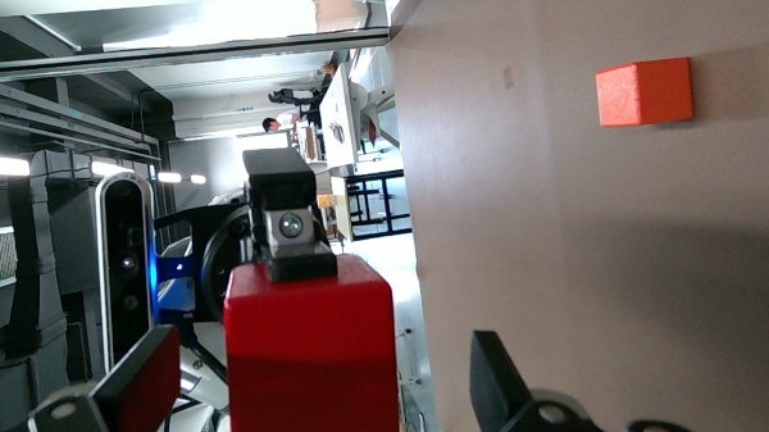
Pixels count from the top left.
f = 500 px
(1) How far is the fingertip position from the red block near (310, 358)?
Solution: Estimated at 2.0 cm.
